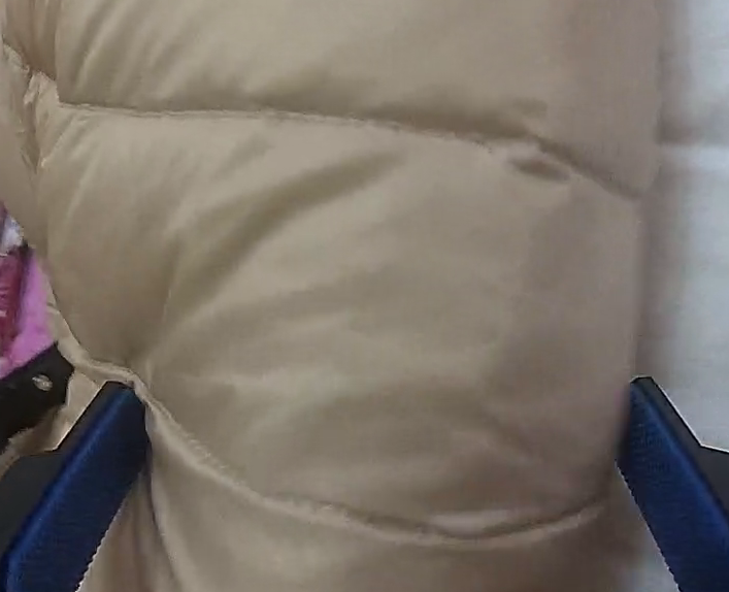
Question: From this vantage point, how far off is pixel column 607, row 414? Reply in plain English.
Answer: I'd say 100 mm.

Question: Give the depth of pixel column 582, row 530 relative to the camera. Reply in plain English.
Answer: About 99 mm.

Question: depth from camera for pixel column 664, row 167
Reply in plain English.
Answer: 127 mm or so.

Question: Note to self: check how much farther pixel column 28, row 384 is from the camera than pixel column 41, row 477. Reply in plain English.
Answer: Roughly 125 mm farther from the camera.

Question: Distance of pixel column 39, row 526 from the lens? Reply in plain English.
Answer: Approximately 73 mm.

